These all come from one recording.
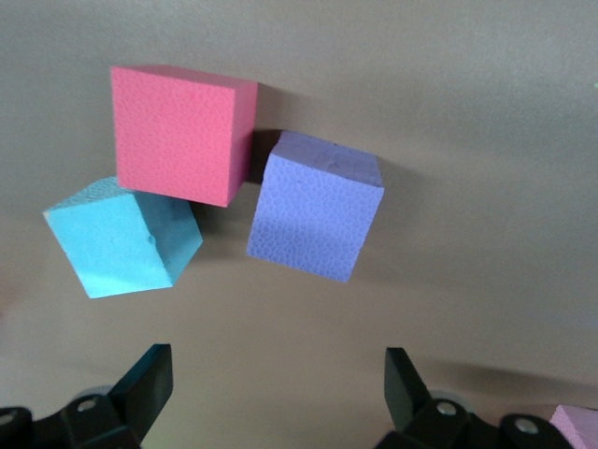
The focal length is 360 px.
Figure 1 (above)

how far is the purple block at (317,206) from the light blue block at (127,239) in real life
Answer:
approx. 4.4 inches
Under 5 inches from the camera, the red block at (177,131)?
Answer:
no
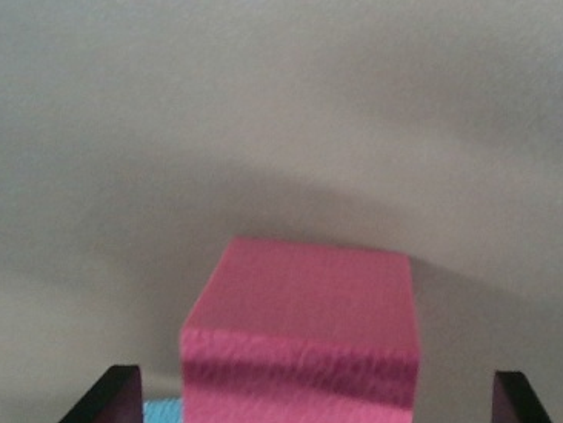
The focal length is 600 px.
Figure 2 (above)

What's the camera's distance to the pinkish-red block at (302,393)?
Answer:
approx. 6.0 inches
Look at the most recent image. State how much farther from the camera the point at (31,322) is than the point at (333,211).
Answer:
approx. 1.3 inches
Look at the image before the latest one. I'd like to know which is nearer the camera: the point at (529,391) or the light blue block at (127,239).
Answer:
the light blue block at (127,239)
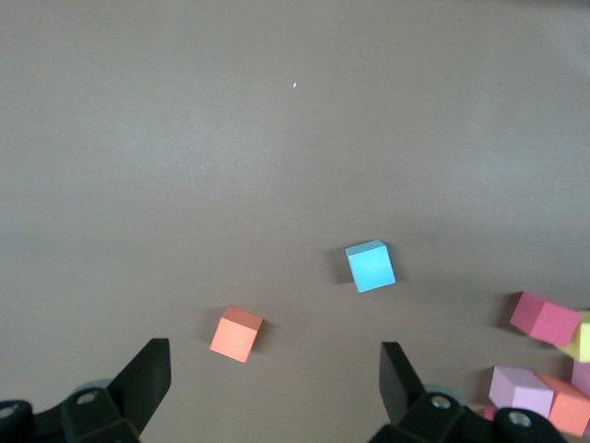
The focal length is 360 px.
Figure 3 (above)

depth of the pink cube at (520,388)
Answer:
approx. 22.1 inches
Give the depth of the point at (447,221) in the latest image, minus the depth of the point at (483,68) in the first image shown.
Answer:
15.4 inches
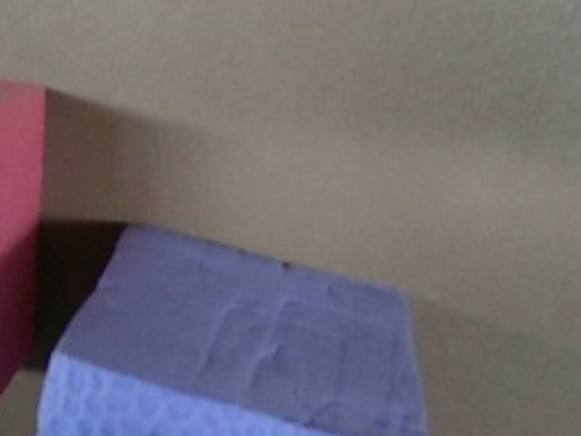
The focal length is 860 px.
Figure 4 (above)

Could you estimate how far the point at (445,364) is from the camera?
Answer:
approx. 7.4 inches
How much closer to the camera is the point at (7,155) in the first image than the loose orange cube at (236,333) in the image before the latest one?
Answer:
12.8 inches
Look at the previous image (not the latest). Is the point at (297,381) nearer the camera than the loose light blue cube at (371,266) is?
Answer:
no
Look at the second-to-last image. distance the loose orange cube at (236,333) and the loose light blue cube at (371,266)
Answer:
approx. 9.5 inches
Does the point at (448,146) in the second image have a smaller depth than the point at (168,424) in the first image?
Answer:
yes
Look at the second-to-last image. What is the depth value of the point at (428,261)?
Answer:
approx. 23.9 inches
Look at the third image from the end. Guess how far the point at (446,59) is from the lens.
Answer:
approx. 6.8 inches
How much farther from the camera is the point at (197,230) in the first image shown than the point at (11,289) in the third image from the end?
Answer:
1.4 inches
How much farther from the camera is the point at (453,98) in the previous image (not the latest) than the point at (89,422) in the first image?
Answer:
18.7 inches
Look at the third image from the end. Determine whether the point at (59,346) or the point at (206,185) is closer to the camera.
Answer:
the point at (206,185)
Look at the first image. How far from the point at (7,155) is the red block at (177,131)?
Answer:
approx. 6.6 inches
